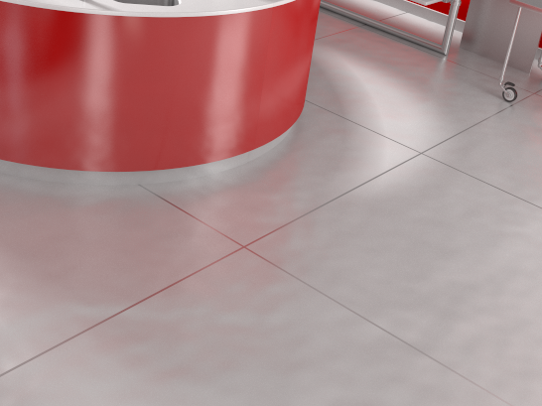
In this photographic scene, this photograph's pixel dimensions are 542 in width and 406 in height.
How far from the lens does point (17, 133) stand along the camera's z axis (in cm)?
403

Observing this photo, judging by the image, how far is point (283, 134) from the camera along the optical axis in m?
4.86

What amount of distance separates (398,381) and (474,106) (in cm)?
284

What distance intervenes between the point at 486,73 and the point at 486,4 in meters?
0.56

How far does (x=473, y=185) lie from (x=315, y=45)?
2.03m

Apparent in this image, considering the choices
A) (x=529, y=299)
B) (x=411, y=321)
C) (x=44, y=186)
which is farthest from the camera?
(x=44, y=186)

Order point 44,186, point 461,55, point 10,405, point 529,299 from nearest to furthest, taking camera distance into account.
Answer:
point 10,405
point 529,299
point 44,186
point 461,55

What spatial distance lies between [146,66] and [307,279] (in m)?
1.18

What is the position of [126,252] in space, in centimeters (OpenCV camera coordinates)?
(-61, 21, 376)

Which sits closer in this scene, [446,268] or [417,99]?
[446,268]

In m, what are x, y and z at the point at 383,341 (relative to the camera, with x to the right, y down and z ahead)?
(0.44, 0.54, 3.46)

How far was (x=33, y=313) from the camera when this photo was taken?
3.36m

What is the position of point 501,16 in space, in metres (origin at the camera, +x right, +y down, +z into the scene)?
(1.69, -1.37, 6.32)

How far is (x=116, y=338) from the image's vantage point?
130 inches

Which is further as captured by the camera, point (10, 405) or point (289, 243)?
point (289, 243)

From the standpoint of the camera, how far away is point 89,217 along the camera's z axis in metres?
3.96

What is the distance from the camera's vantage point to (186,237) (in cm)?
392

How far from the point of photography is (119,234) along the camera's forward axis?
3872mm

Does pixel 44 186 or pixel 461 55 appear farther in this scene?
pixel 461 55

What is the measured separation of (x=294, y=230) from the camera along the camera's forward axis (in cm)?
407

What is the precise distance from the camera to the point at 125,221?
13.0ft

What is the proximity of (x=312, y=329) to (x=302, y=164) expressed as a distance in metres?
1.37

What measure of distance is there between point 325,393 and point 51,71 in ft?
6.02
